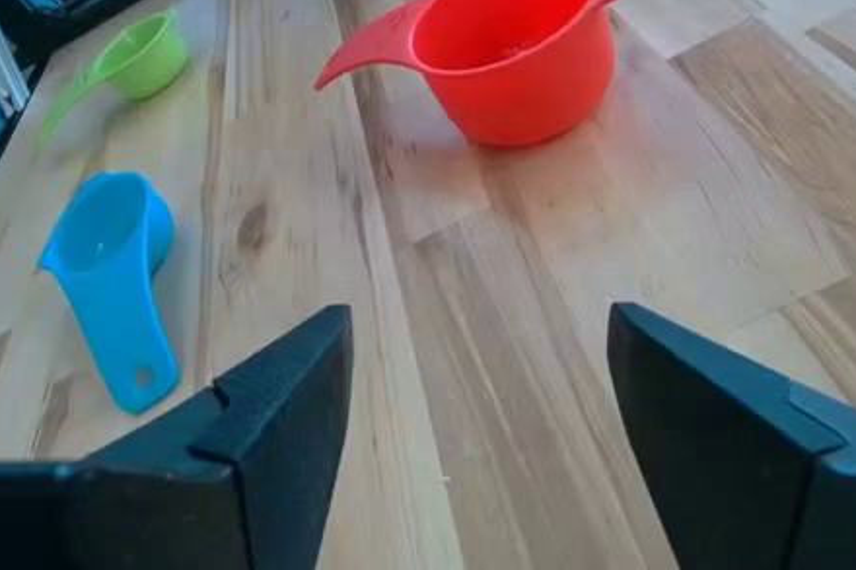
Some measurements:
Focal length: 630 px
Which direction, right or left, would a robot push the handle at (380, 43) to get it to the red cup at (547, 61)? right
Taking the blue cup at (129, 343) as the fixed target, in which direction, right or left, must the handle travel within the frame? left
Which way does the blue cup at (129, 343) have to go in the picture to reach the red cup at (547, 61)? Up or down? up
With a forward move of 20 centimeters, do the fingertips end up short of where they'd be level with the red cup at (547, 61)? no
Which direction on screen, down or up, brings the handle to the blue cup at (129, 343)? down
